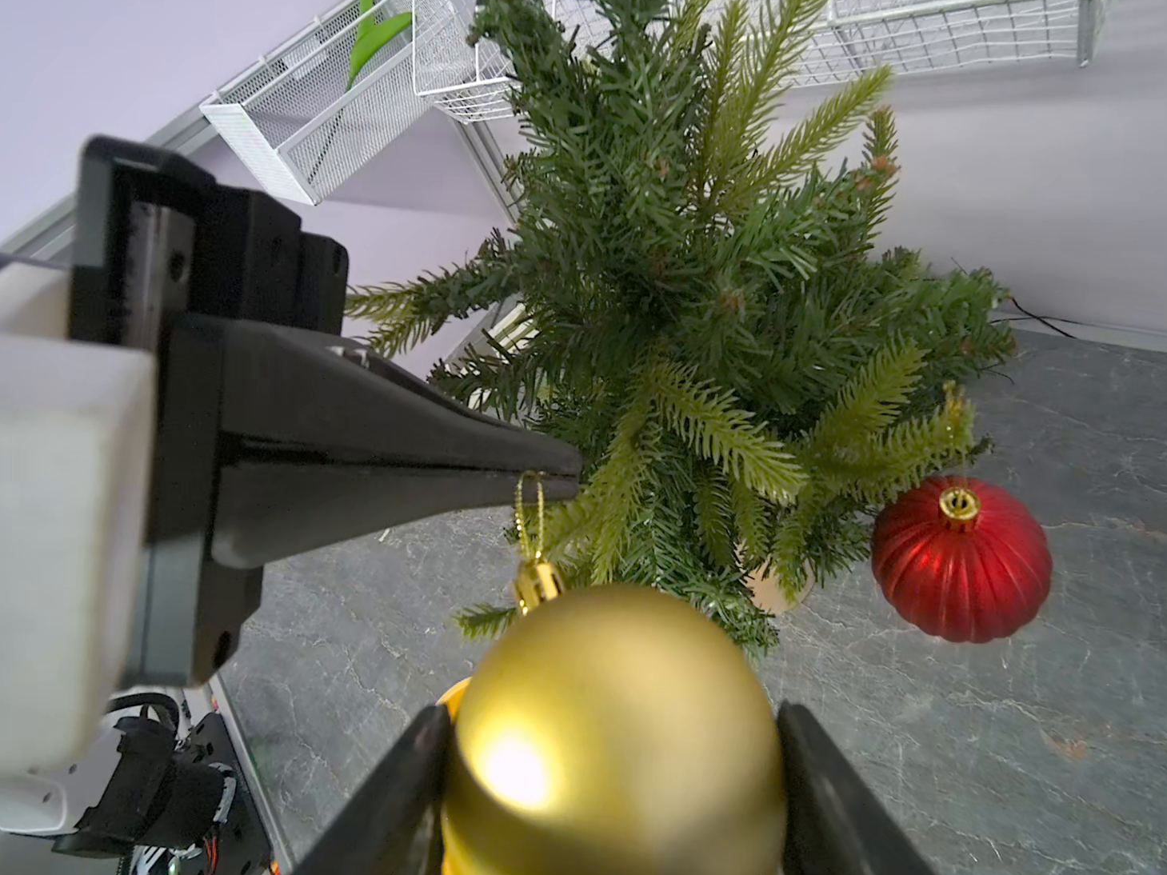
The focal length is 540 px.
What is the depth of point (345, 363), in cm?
10.7
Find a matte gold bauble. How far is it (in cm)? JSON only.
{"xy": [613, 774], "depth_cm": 7.1}
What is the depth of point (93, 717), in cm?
7.8
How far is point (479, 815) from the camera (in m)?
0.074
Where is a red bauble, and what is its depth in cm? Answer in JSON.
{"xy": [961, 544], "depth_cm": 18.0}
